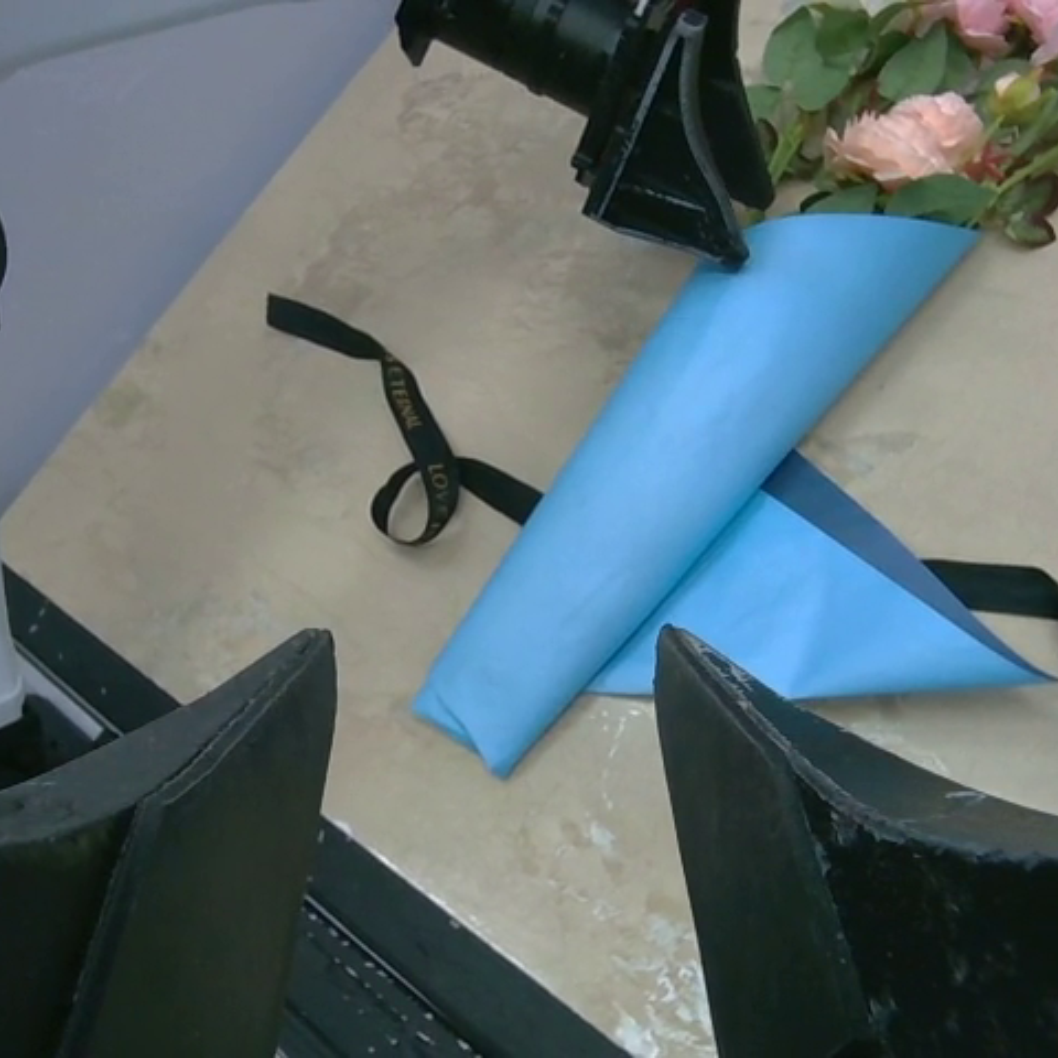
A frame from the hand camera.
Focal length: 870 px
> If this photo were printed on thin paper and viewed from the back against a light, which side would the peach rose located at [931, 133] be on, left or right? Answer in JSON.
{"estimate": "left"}
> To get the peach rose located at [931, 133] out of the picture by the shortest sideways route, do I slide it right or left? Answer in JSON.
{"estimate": "right"}
